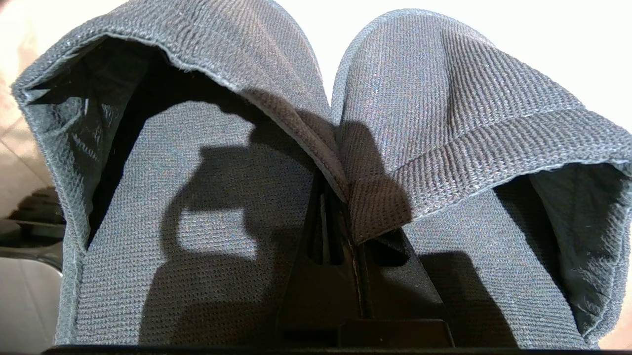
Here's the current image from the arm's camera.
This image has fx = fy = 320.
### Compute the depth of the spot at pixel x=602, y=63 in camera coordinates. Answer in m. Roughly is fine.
0.50 meters

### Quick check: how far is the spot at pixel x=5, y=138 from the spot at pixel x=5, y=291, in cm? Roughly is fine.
34 centimeters

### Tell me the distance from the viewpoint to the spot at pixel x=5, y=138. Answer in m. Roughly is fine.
0.48 meters

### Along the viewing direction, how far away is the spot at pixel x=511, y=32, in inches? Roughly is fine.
19 inches

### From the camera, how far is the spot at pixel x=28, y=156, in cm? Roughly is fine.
48 centimeters

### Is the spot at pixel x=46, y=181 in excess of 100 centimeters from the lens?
no

